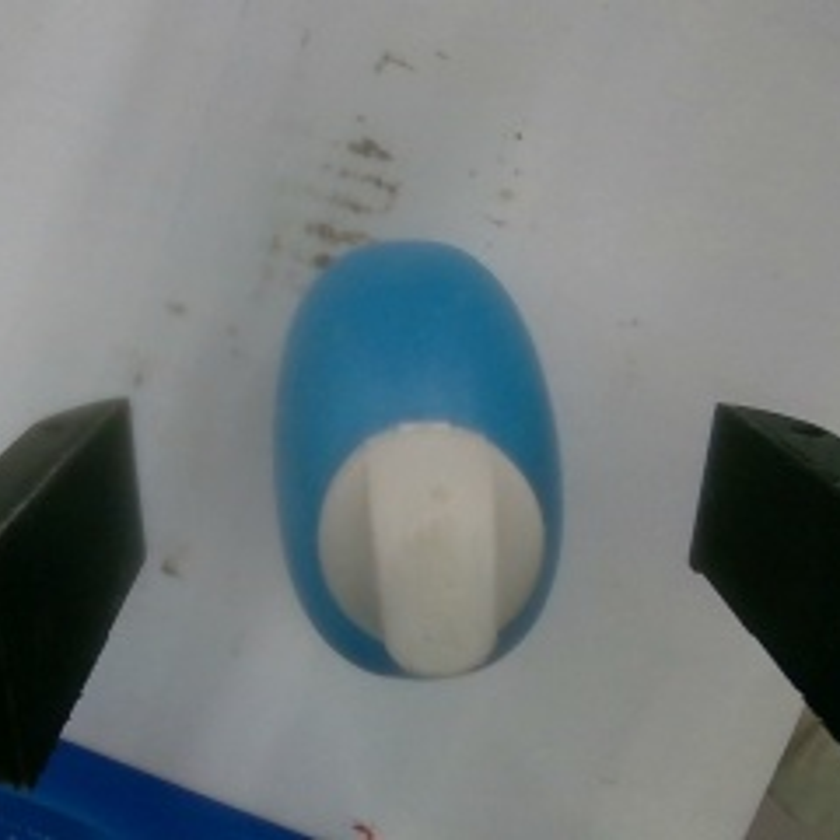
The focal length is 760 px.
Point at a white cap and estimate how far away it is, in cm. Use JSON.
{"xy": [432, 516], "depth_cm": 10.3}
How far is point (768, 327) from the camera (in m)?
0.29
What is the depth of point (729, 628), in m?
0.30
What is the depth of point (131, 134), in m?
0.29
